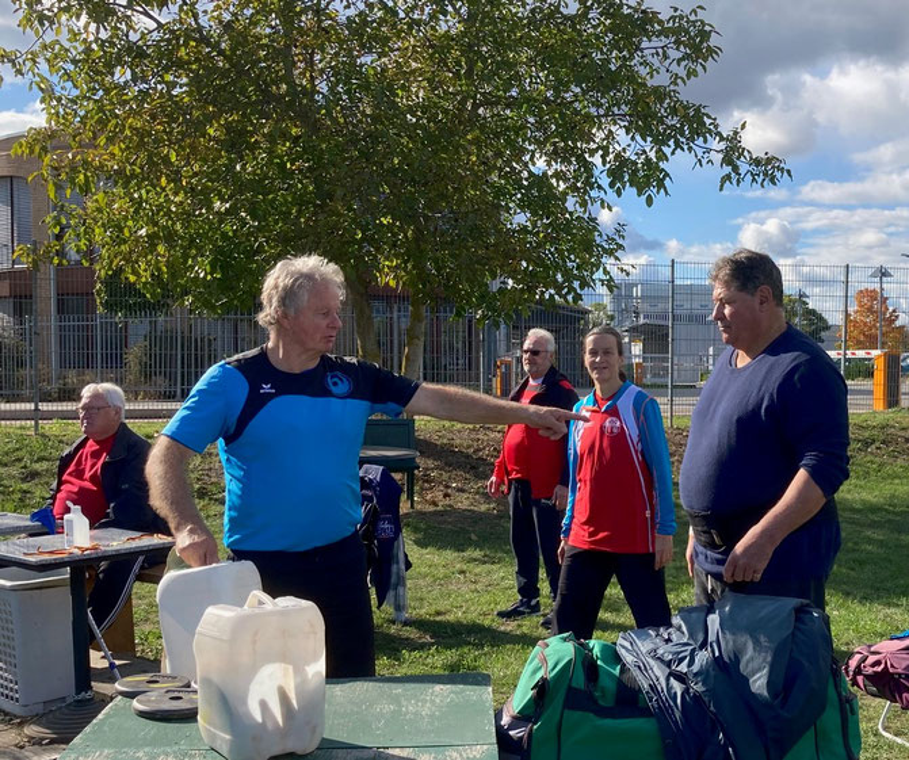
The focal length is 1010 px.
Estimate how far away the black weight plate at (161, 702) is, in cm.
271.1
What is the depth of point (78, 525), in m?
5.293
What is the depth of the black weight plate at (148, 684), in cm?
295.7
